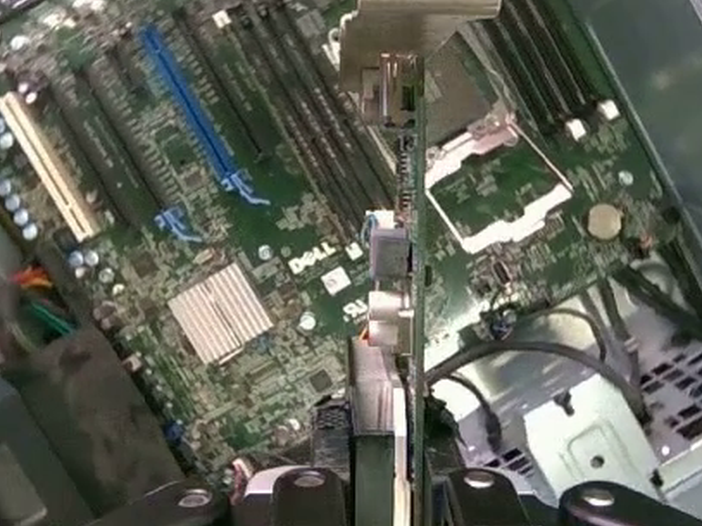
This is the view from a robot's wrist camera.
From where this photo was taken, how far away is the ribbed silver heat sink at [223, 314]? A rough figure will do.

15 in

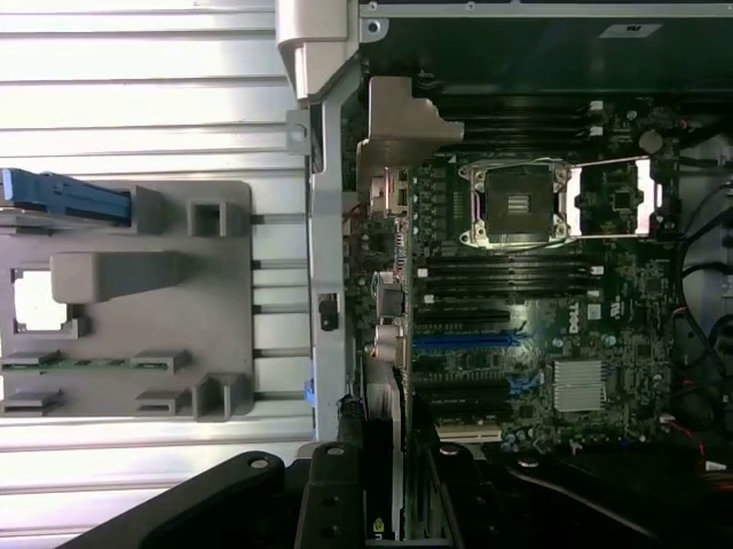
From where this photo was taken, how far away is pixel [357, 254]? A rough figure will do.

15 in

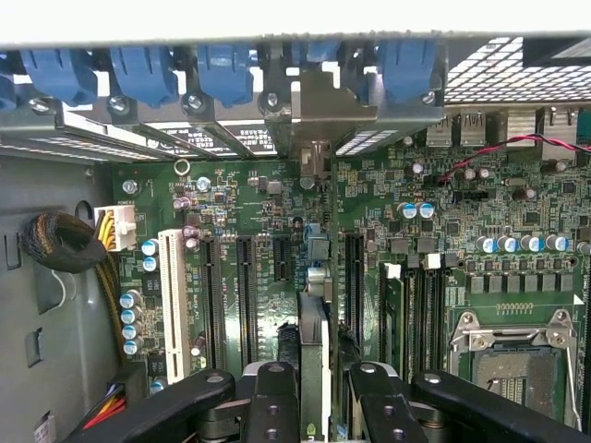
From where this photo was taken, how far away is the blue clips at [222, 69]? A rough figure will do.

3 in

